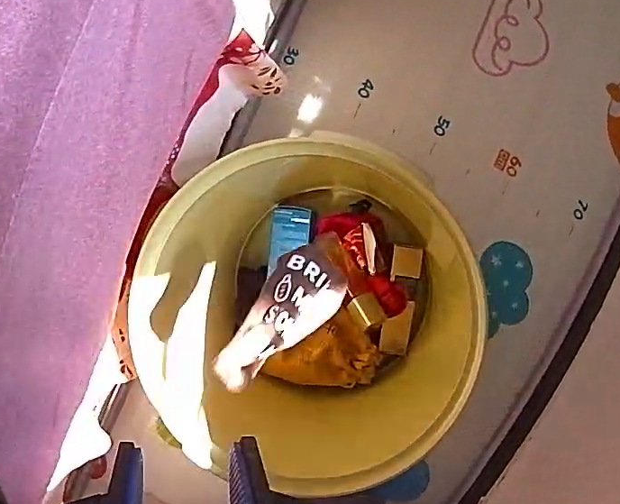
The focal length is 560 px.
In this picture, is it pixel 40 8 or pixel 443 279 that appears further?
pixel 443 279

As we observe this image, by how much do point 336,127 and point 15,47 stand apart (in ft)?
1.62

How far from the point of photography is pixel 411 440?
16.62 inches

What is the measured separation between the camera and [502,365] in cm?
65.8

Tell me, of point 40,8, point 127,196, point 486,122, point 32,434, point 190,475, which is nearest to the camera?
point 40,8

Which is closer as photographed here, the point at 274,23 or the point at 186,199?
the point at 186,199

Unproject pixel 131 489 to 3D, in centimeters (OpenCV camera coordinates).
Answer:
(-3.5, 4.8, 10.0)

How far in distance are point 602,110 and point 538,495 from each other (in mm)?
455

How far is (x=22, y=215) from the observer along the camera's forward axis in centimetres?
25.8

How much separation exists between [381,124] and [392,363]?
0.919 ft

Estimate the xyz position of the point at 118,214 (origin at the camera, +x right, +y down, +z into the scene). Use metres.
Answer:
(-0.122, -0.026, 0.342)

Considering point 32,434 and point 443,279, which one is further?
point 443,279

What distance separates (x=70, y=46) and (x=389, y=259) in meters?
0.45

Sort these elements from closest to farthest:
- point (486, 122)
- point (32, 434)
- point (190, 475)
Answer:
1. point (32, 434)
2. point (486, 122)
3. point (190, 475)

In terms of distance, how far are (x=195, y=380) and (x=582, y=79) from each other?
1.917 feet

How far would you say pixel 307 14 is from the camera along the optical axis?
658 mm

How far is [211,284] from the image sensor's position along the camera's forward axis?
58.9cm

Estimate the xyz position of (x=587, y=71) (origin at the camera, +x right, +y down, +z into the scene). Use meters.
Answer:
(0.362, -0.232, 0.618)

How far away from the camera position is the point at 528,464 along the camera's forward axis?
560mm

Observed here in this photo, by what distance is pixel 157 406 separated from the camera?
0.43m

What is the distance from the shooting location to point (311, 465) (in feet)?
1.48

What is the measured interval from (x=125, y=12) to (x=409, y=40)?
1.526 ft

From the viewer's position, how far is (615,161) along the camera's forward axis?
621mm
